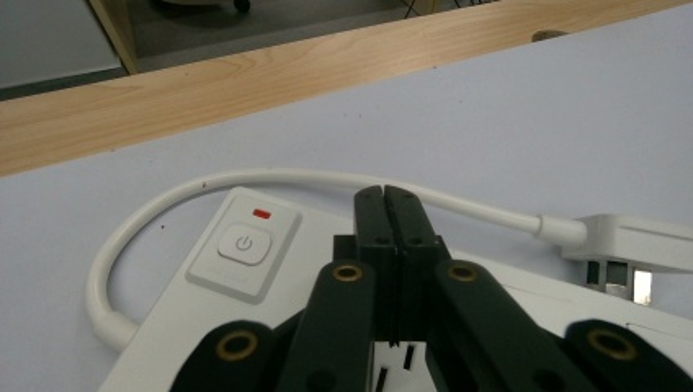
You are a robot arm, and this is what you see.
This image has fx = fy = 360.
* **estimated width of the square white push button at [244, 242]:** 0.7 inches.
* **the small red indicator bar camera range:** 5.3 inches.
